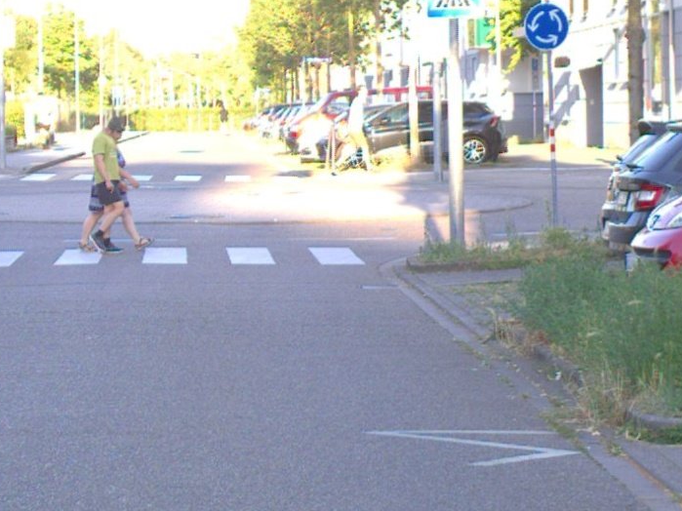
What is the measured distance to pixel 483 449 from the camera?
15441 mm

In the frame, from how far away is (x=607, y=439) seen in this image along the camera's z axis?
16.0 m

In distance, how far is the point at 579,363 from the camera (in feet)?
65.2

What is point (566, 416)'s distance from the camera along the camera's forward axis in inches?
674

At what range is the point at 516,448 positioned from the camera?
51.2 feet

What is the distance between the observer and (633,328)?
56.8 feet

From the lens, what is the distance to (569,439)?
1602 cm

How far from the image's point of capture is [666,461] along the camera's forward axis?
1495 centimetres

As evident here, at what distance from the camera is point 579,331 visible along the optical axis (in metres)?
21.1
